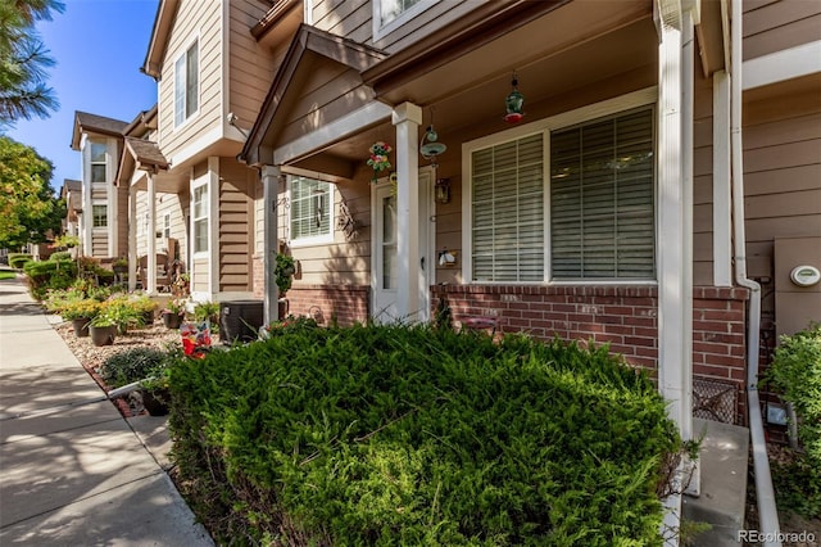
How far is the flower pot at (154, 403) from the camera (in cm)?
330.5
